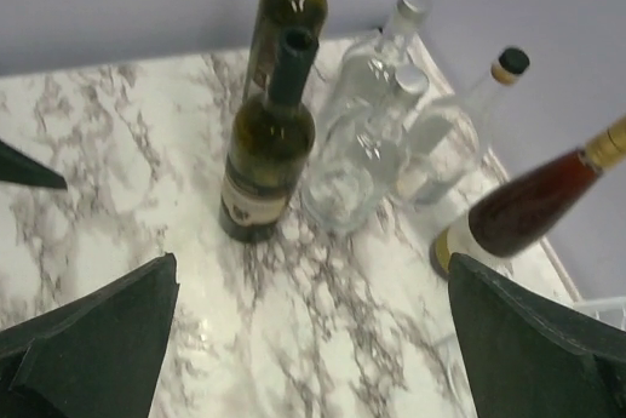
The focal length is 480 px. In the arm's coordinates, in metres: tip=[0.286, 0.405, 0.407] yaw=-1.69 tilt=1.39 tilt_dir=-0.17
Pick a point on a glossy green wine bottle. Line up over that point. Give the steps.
Glossy green wine bottle: pixel (292, 0)
Where the gripper would land: (213, 406)
Offset right in the image ≈ 0.021 m
Offset up in the image ≈ 0.355 m
Image right, in the arm's axes = (cos(yaw), sin(yaw)) = (cos(-1.69), sin(-1.69)) = (-0.119, -0.993)
Image up, in the arm's axes = (-sin(yaw), cos(yaw)) = (0.993, -0.119)
Move = offset right × image right + offset up × image up = 0.021 × (-0.119, -0.993) + 0.355 × (0.993, -0.119) = (0.350, -0.063) m
Target = tip + move = (0.286, 0.405) + (0.350, -0.063) = (0.636, 0.342) m
Distance to move = √(0.350² + (-0.063)²) = 0.356 m
Lined up already (within 0.02 m)? 0.356 ≥ 0.02, so no
